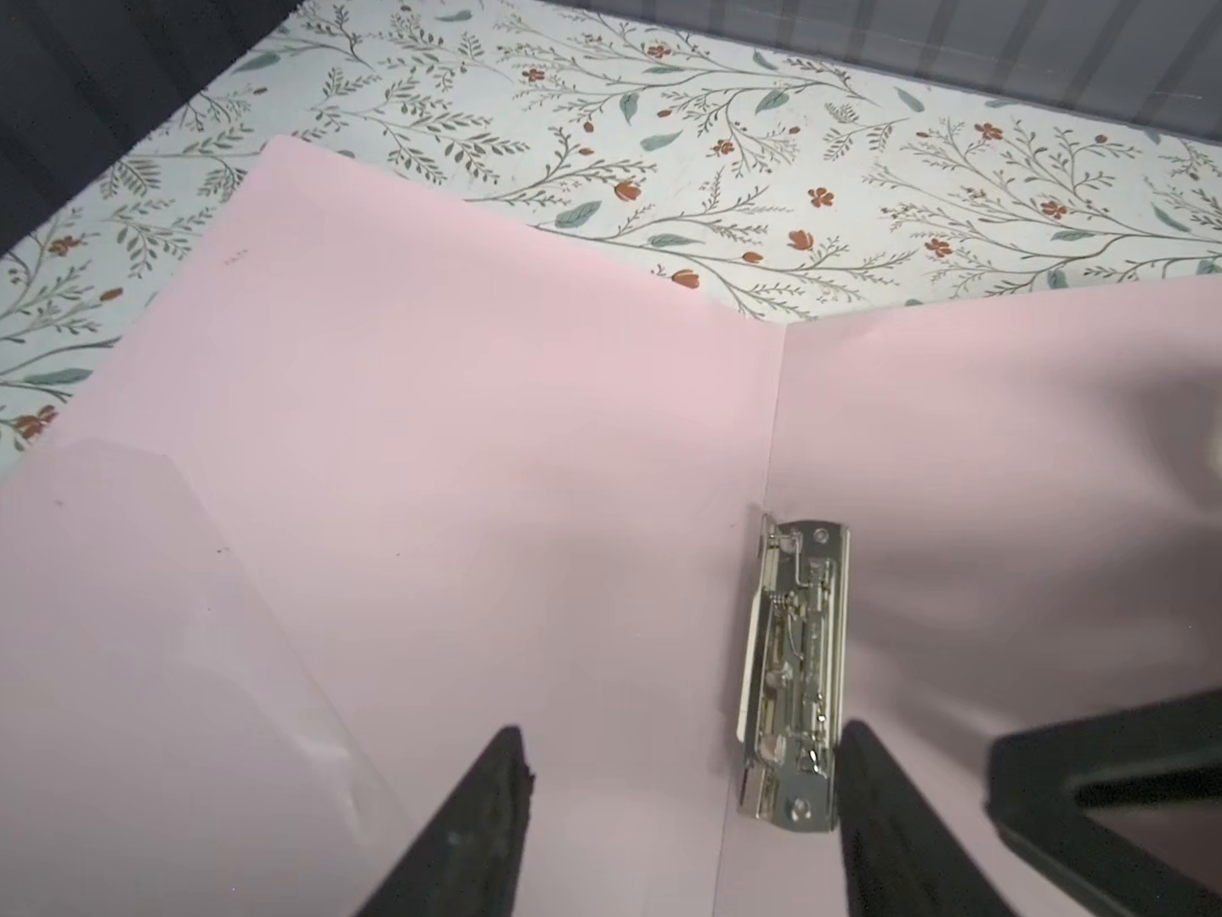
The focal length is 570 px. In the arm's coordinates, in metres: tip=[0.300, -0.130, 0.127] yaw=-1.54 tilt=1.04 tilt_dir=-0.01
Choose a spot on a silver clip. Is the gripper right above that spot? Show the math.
Silver clip: at (799, 670)
Spot straight below the gripper: (651, 795)
Offset right in the image ≈ 0.050 m
Offset up in the image ≈ 0.033 m
Image right, in the arm's axes = (cos(yaw), sin(yaw)) = (cos(-1.54), sin(-1.54)) = (0.031, -1.000)
Image up, in the arm's axes = (-sin(yaw), cos(yaw)) = (1.000, 0.031)
Move = offset right * image right + offset up * image up = 0.050 * (0.031, -1.000) + 0.033 * (1.000, 0.031) = (0.035, -0.049) m
Goal = tip + move = (0.300, -0.130) + (0.035, -0.049) = (0.335, -0.179) m
Length of the move = sqrt(0.035^2 + (-0.049)^2) = 0.060 m
Lined up (within 0.02 m)? 0.060 >= 0.02, so no
